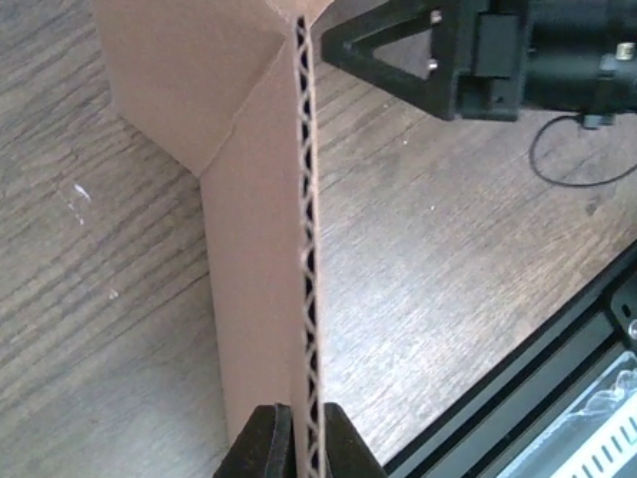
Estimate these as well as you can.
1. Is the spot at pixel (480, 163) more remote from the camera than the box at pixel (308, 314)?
yes
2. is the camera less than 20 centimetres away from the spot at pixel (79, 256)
no
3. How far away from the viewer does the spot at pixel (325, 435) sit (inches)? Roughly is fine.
3
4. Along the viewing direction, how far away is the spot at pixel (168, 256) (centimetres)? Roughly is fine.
34
